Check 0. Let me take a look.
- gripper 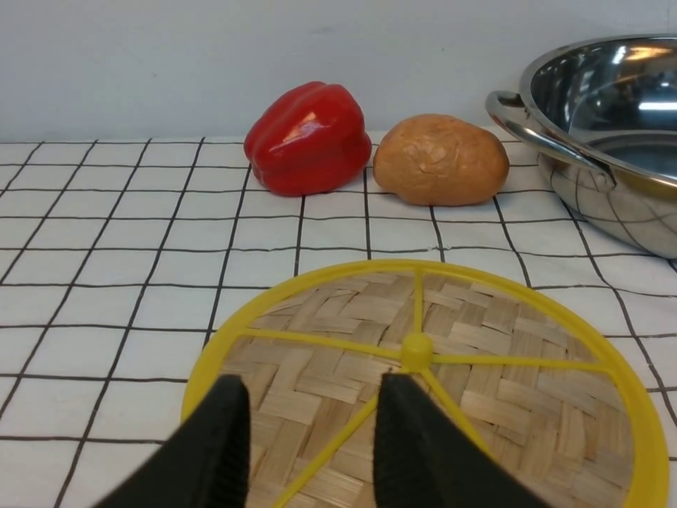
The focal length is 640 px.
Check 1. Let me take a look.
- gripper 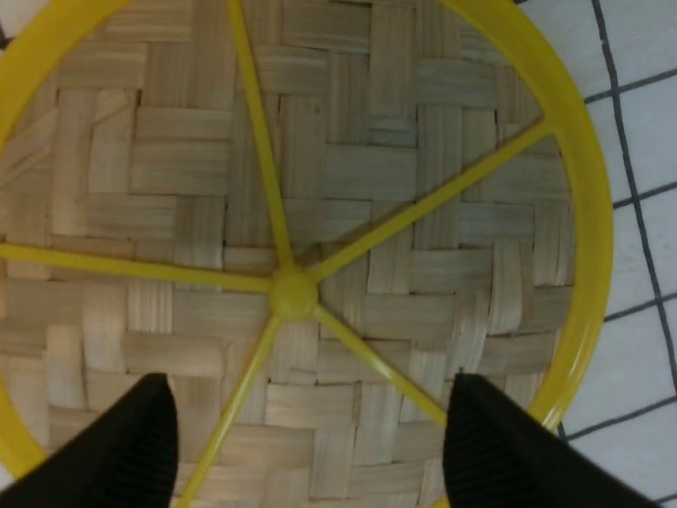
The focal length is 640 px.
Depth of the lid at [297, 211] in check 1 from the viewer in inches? 7.5
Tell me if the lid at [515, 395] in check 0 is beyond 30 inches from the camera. No
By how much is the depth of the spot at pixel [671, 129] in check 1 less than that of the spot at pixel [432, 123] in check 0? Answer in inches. 8.2
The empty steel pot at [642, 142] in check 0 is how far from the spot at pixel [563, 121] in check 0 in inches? 2.7
